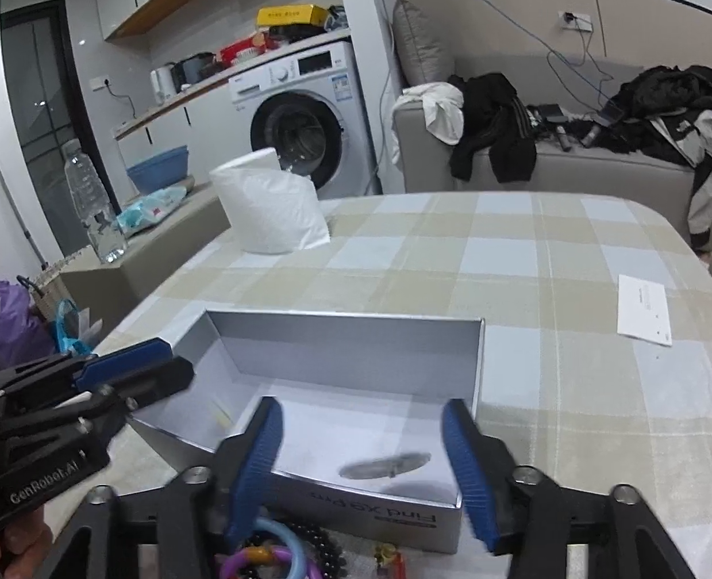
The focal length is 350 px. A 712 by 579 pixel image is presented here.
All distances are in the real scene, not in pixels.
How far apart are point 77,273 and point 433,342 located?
68.2cm

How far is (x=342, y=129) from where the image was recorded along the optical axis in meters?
1.321

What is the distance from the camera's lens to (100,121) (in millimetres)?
1731

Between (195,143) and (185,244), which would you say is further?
(195,143)

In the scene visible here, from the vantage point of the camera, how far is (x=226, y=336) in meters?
0.238

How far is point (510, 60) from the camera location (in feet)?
4.203

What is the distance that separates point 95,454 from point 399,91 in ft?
4.986

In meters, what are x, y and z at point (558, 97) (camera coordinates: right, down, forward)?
(0.903, -0.892, 1.246)

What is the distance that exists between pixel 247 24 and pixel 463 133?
1.641 m

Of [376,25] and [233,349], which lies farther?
[376,25]

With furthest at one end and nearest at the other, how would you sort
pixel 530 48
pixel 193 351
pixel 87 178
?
pixel 530 48 → pixel 87 178 → pixel 193 351

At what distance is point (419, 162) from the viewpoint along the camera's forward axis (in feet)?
3.767

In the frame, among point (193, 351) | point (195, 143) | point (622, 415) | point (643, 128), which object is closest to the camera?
point (622, 415)

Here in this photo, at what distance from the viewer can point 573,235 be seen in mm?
338

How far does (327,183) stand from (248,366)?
131.4 centimetres

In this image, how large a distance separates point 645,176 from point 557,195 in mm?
807

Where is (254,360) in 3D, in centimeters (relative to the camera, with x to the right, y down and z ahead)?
(-7.3, 5.0, 24.4)

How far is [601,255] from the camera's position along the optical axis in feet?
0.978

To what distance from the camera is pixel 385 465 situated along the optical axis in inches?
6.82

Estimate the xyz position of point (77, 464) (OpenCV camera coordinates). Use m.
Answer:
(-0.097, 0.058, 0.083)

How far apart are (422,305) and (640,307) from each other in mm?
192

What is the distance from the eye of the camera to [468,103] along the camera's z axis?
3.632ft
